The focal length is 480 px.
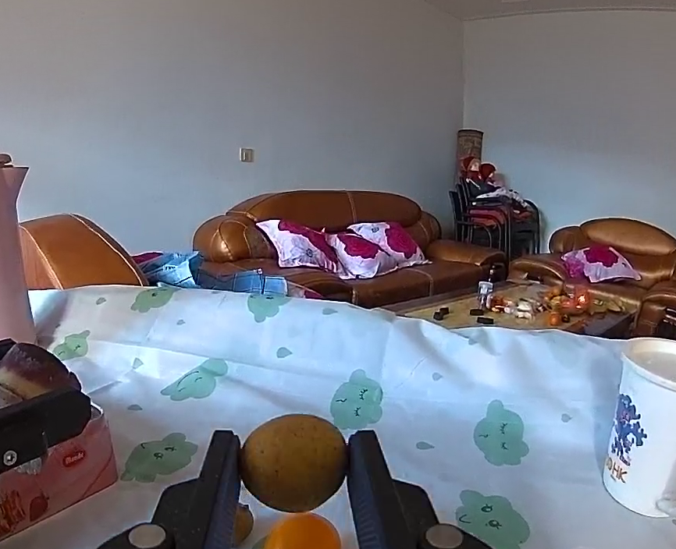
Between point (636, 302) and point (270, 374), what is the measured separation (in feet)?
9.31

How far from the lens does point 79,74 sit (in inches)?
87.00

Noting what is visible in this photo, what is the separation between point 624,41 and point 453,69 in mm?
1753

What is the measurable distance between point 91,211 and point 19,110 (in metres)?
0.72

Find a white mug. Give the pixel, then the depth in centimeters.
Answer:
(667, 432), 22.3 centimeters

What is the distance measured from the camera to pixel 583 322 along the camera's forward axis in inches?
72.22

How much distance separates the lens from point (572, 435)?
0.33 metres

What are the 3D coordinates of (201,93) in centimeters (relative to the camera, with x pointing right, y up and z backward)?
(-81.8, 114.0, -273.6)

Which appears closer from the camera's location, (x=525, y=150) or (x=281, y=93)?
(x=281, y=93)

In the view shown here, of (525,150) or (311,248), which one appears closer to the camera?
(311,248)

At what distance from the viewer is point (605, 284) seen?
2.84 metres

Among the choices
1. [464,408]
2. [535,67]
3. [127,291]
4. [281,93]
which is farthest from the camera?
[535,67]

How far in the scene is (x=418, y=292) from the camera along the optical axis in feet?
9.12

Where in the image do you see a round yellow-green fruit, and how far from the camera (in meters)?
(294,461), 0.106 meters

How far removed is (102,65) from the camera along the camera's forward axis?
7.523 feet

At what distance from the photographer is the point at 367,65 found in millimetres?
3643

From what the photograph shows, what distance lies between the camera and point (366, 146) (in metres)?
3.73

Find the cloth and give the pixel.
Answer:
(441, 409)

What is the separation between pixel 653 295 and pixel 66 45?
380.9 cm

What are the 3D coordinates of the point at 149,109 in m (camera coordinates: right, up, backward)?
(-1.071, 0.988, -2.531)

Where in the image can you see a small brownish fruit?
[242, 525]
